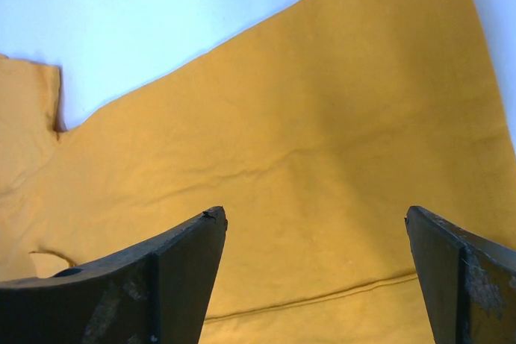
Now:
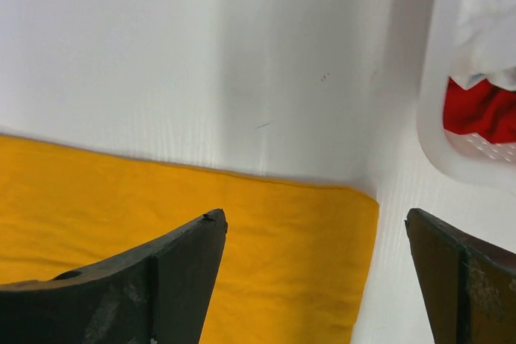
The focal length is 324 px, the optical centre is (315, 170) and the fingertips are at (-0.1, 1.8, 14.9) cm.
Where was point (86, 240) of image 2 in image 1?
[191, 159]
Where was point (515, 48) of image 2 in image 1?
out of view
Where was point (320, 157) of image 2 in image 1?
out of view
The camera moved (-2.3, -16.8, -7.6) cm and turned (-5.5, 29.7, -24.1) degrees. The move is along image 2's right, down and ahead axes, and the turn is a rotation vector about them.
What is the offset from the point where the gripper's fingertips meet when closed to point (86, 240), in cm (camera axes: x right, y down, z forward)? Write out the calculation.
Match in image 1: (191, 159)
Lens distortion: small
Corrected for the turn = (191, 159) rotated by (5.5, -29.7, 24.1) degrees = (-43, -5)
Shift in y = -5 - 240 = -245 px
Pixels from centre = -5 - 170 = -175 px
Depth = (focal length · move down - pixels from centre · move ahead) / shift = (324 · (-16.8) - (-175) · (-7.6)) / (-245) = (-5443.2 - 1330) / (-245) = -6773.2 / (-245) = 27.6 cm
Right of the camera ≈ -19.8 cm
Down from the camera ≈ 6.1 cm
Offset = (right, down, depth) - fingertips = (-19.8, 6.1, 27.6) - (-0.1, 1.8, 14.9) = (-19.7, 4.3, 12.7) cm
Between the fingers? no
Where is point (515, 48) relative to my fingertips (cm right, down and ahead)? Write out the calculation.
Match in image 1: out of view, so can't triangulate
Depth ≈ 16.5 cm
Right of the camera = (x - centre x) · depth / focal length = (515 - 315) · 16.5 / 324 = 10.2 cm
Down from the camera = (y - centre y) · depth / focal length = (48 - 170) · 16.5 / 324 = -6.2 cm
Offset = (right, down, depth) - fingertips = (10.2, -6.2, 16.5) - (-0.1, 1.8, 14.9) = (10.3, -8.0, 1.6) cm
Between the fingers? no
